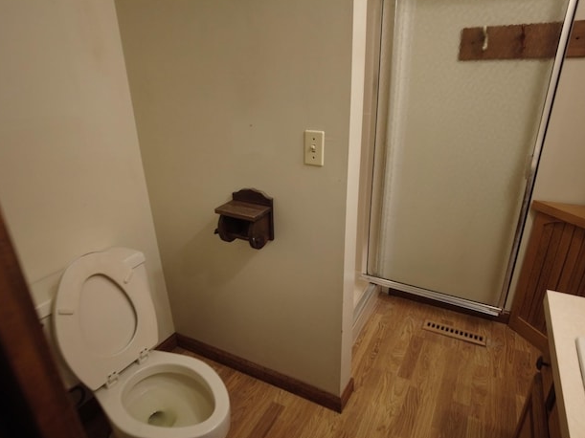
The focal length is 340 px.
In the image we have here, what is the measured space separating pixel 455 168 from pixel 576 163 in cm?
54

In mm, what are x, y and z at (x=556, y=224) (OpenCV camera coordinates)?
(1325, 27, 1703)

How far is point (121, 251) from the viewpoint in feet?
4.72

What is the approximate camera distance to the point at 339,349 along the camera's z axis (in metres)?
1.46

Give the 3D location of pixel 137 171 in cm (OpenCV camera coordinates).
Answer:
(-72, -22, 159)

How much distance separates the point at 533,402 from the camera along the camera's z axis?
932 mm

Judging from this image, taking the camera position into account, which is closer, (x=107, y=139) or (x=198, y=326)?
(x=107, y=139)

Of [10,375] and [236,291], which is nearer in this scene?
[10,375]

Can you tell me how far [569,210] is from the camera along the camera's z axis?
162cm

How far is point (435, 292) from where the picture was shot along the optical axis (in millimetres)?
2197

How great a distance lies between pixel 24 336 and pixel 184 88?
1.23 m

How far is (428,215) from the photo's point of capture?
2.09 m

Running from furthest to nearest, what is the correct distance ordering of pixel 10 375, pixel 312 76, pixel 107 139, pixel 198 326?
pixel 198 326
pixel 107 139
pixel 312 76
pixel 10 375

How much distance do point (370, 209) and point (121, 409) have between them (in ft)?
5.47

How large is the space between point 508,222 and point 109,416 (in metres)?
2.07

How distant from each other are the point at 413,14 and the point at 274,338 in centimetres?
178

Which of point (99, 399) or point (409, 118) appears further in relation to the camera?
point (409, 118)

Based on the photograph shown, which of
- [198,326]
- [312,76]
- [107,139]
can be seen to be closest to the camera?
[312,76]

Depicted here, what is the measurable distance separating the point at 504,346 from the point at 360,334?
0.81m

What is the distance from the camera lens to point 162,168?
157cm

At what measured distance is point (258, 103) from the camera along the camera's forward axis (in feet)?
4.08

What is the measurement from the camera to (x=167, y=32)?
132cm

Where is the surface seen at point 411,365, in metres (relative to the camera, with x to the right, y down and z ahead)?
(0.64, 0.79, 1.83)
